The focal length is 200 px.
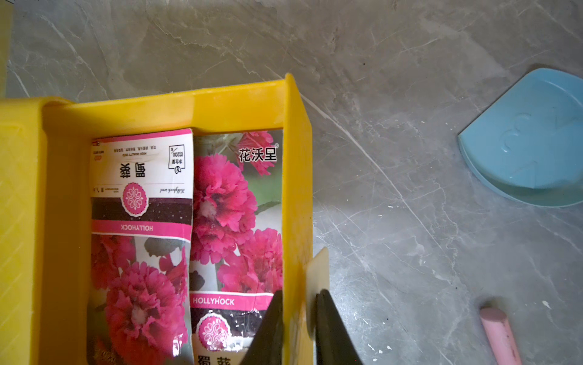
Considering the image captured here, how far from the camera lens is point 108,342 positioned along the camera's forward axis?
6.35 inches

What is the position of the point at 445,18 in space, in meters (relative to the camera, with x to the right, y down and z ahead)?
(0.199, -0.205, 0.272)

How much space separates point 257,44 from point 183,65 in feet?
0.422

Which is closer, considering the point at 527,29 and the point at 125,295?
the point at 125,295

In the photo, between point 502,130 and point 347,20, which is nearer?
point 502,130

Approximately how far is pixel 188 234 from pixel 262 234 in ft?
0.185

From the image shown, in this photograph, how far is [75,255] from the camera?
16.2 cm

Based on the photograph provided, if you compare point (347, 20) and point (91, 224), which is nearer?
point (91, 224)

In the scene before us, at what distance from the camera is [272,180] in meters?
0.151

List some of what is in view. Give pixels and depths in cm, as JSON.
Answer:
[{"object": "seed bags", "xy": [221, 215], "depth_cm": 15.6}, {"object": "blue dish", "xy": [529, 138], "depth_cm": 25.2}]

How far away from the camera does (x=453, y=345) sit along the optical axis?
26.6 centimetres

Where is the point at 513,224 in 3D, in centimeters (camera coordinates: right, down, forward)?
(27.3, 4.8, 25.6)

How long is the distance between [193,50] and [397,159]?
13.90 inches

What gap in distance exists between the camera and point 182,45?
0.336 meters

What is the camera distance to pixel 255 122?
14.9 centimetres

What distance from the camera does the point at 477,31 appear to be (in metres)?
0.266

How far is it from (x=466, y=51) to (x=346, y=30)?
0.520 feet

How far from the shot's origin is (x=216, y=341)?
15.0 centimetres
